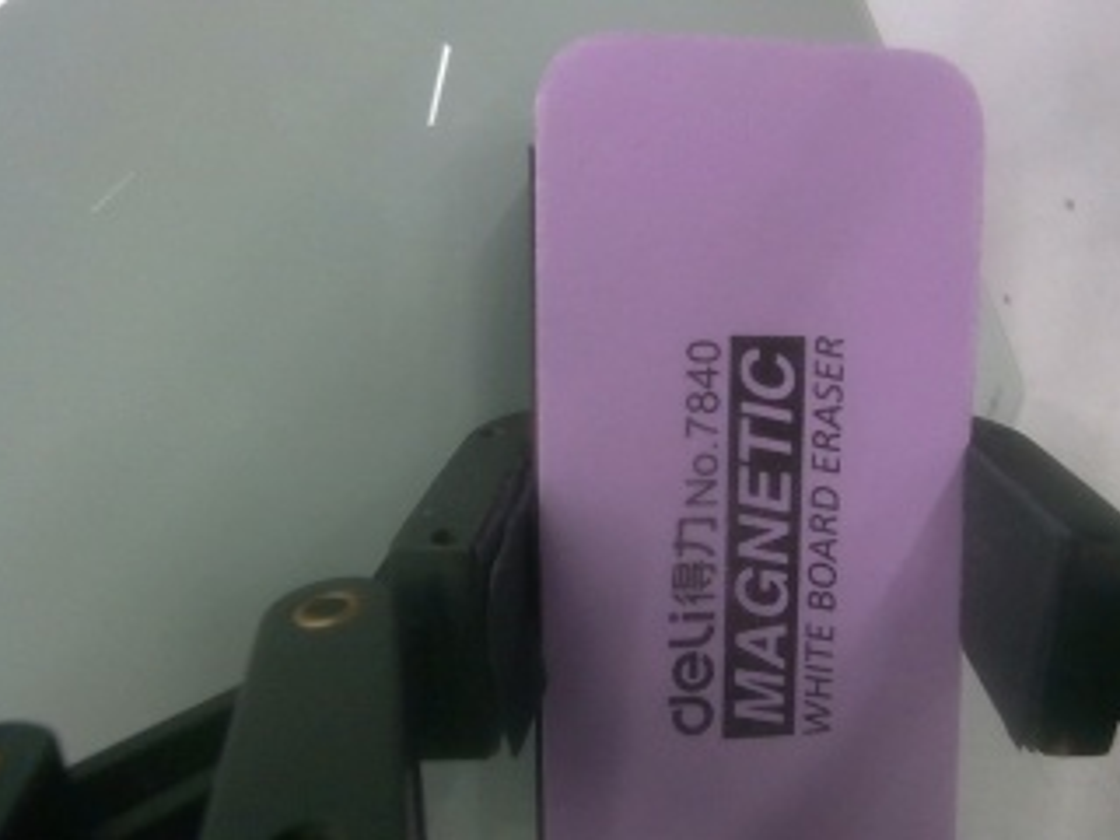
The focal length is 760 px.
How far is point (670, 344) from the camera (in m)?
0.078
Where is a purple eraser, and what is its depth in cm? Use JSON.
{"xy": [761, 166], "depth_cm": 7.9}
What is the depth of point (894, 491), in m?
0.082
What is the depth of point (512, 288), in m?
0.119
